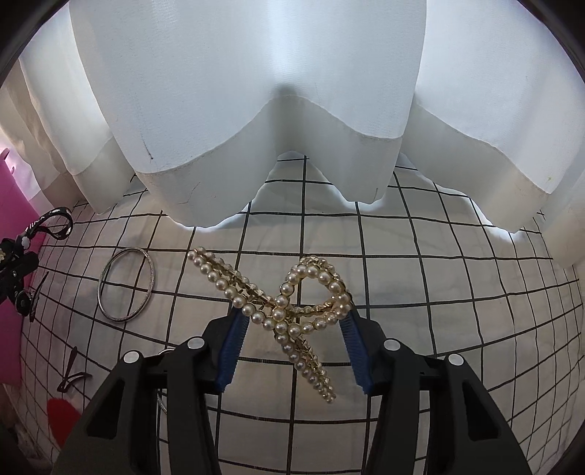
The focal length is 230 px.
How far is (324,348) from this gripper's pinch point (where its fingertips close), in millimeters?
31

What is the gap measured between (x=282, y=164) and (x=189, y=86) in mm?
139

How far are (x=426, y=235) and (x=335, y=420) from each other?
159 mm

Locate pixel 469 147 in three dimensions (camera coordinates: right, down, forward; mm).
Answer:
(164, -96, 147)

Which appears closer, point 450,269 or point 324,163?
point 450,269

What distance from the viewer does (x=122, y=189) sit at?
218 millimetres

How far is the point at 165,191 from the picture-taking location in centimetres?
14.2

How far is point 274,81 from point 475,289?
24.9 centimetres

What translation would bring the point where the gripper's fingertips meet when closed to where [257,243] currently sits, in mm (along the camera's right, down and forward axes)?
(-30, -42, 45)

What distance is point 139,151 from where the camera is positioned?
11.0 cm

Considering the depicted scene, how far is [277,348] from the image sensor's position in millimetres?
134

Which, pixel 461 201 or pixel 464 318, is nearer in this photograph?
pixel 464 318

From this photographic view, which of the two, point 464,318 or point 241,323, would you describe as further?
point 464,318

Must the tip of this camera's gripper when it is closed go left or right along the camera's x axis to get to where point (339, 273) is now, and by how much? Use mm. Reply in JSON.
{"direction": "right", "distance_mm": 31}

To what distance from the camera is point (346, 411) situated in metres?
0.109

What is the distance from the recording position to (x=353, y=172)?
6.40 inches

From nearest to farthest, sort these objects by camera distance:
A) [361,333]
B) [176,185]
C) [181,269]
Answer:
[361,333]
[176,185]
[181,269]

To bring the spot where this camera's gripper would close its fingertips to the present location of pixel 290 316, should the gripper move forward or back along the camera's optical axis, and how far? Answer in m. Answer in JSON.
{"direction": "back", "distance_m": 0.030}

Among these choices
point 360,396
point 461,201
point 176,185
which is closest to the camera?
point 360,396

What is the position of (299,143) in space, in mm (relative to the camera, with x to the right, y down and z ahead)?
(6, -111, 217)

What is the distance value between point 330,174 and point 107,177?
253mm

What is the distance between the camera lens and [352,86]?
11.2 cm

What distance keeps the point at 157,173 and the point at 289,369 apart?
0.508 ft

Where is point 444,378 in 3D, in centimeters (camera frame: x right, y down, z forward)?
(5.1, 4.4, 5.5)

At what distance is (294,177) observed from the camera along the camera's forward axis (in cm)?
21.1

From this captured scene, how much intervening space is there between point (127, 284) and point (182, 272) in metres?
0.060

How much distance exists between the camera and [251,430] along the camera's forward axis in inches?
4.14
